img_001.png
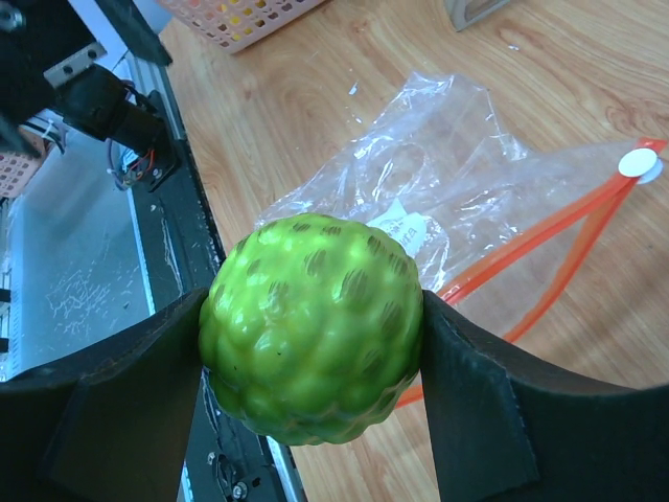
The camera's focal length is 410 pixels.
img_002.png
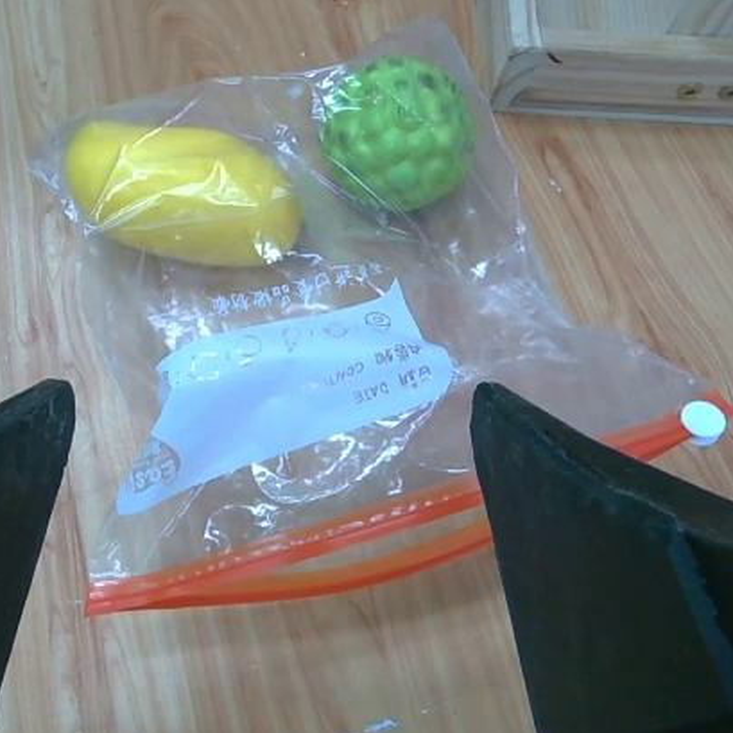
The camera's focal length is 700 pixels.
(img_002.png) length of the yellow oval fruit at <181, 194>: 0.111m
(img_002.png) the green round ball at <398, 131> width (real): 0.072m
